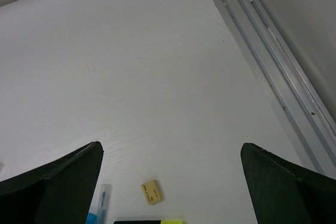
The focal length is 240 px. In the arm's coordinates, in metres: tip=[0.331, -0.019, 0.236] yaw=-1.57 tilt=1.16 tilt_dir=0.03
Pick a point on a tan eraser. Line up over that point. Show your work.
Tan eraser: pixel (151, 191)
Where the gripper would land: (182, 172)
Error right in the picture ≈ -0.048 m
Error up in the picture ≈ -0.030 m
Picture right, in the arm's axes = (cos(yaw), sin(yaw)) = (cos(-1.57), sin(-1.57)) = (0.001, -1.000)
Picture up, in the arm's axes = (-sin(yaw), cos(yaw)) = (1.000, 0.001)
Move = error right × picture right + error up × picture up = -0.048 × (0.001, -1.000) + (-0.030) × (1.000, 0.001) = (-0.030, 0.048) m
Target = tip + move = (0.331, -0.019) + (-0.030, 0.048) = (0.301, 0.029) m
Distance to move = √((-0.030)² + 0.048²) = 0.057 m
Already lined up (within 0.02 m)? 0.057 ≥ 0.02, so no
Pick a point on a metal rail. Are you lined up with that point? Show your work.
Metal rail: pixel (279, 86)
Where the gripper would land: (182, 172)
Error right in the picture ≈ 0.177 m
Error up in the picture ≈ 0.149 m
Picture right, in the arm's axes = (cos(yaw), sin(yaw)) = (cos(-1.57), sin(-1.57)) = (0.001, -1.000)
Picture up, in the arm's axes = (-sin(yaw), cos(yaw)) = (1.000, 0.001)
Move = error right × picture right + error up × picture up = 0.177 × (0.001, -1.000) + 0.149 × (1.000, 0.001) = (0.149, -0.177) m
Target = tip + move = (0.331, -0.019) + (0.149, -0.177) = (0.480, -0.196) m
Distance to move = √(0.149² + (-0.177)²) = 0.231 m
Lined up (within 0.02 m)? 0.231 ≥ 0.02, so no
